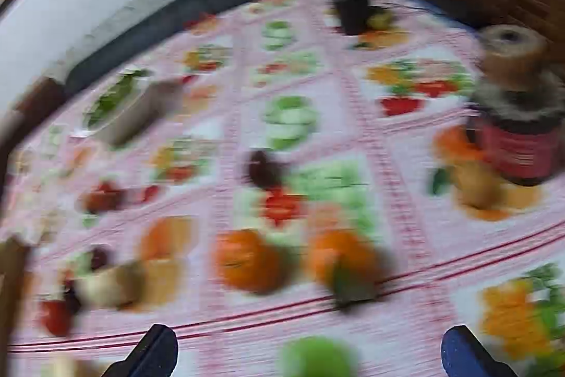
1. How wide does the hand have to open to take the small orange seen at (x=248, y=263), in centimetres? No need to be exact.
4
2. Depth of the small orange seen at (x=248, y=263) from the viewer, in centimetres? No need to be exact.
17
